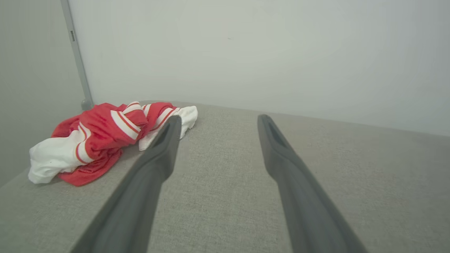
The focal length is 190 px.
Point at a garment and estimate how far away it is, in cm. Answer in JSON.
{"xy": [78, 154], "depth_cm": 25.9}
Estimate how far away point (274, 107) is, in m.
0.70
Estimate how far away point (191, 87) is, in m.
0.74
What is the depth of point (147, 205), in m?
0.07
